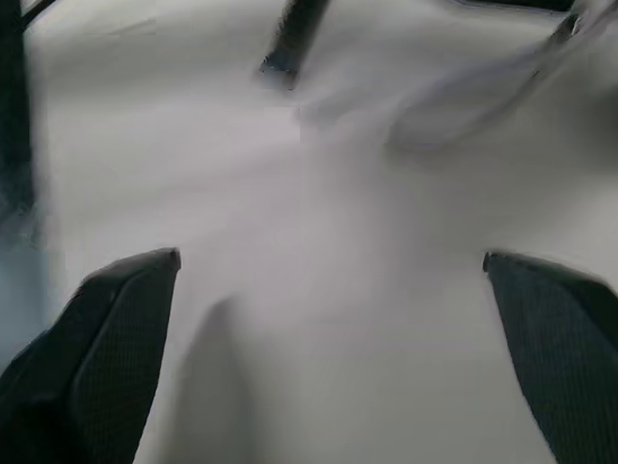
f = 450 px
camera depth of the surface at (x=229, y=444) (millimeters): 89
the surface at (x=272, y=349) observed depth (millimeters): 101
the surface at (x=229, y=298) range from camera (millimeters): 107
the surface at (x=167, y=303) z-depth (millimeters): 91
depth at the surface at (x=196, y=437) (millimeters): 89
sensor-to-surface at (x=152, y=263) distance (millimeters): 85
